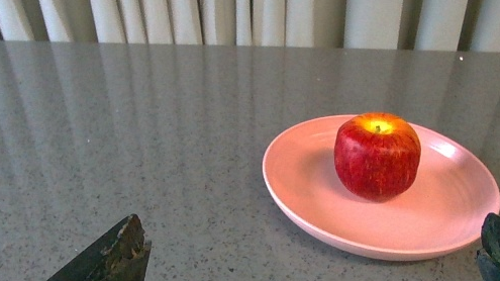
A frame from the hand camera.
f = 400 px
Width-wise, the apple located at column 377, row 156 comes in at 7 centimetres.
The plate located at column 432, row 221 is at a depth of 33 centimetres.
